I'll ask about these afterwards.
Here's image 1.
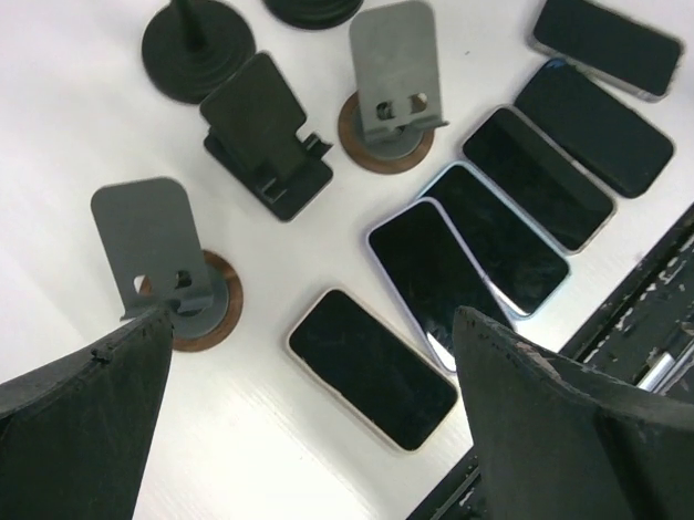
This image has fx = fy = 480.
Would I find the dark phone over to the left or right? Right
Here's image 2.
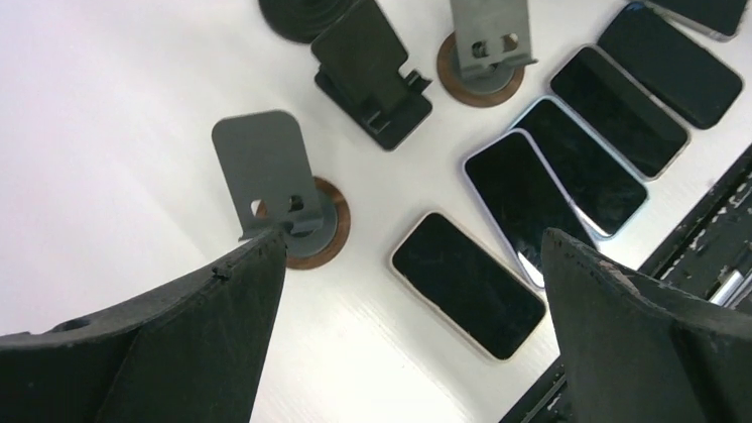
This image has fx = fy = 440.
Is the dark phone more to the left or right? Right
